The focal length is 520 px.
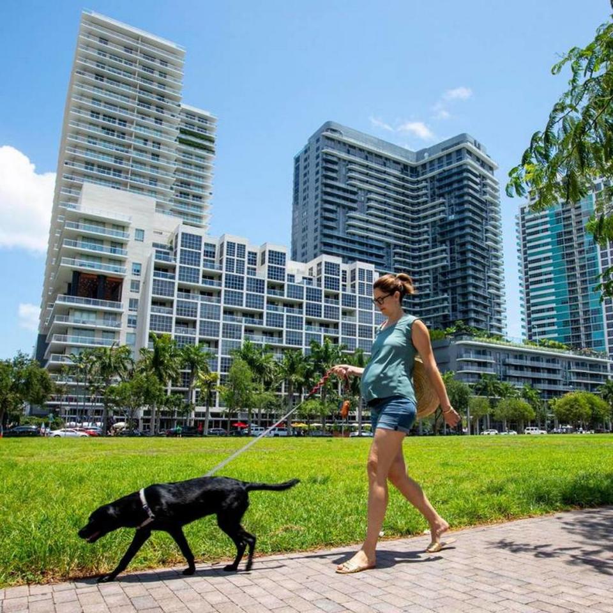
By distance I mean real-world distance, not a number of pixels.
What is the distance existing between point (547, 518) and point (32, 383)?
1988 inches

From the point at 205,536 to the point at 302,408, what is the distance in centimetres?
6847

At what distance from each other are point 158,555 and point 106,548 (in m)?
0.42

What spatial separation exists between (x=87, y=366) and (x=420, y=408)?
232ft

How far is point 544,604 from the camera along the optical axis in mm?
3279

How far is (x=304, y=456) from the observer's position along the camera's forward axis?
18984 mm

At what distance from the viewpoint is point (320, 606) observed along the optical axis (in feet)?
10.6

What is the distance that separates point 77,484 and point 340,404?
71.3 m

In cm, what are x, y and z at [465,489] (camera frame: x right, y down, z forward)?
(253, 291, 831)

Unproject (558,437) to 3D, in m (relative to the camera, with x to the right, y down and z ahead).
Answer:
(26.91, 13.95, 55.75)

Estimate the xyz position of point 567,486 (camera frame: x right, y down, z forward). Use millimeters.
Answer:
(4067, 2806, 8117)

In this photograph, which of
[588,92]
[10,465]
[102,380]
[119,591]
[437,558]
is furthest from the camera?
[102,380]

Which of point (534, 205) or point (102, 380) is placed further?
point (102, 380)

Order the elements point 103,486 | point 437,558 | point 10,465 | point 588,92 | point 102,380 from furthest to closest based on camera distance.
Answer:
point 102,380
point 10,465
point 103,486
point 588,92
point 437,558

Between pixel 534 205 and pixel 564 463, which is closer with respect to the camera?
pixel 534 205

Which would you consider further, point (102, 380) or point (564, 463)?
point (102, 380)

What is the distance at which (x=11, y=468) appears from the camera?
39.3ft

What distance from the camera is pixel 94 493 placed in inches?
305

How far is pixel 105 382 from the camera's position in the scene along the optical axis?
63719 millimetres

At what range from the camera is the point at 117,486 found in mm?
8328

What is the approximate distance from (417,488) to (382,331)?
4.77 ft

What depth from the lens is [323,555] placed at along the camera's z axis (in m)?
4.56

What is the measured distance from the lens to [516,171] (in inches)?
234
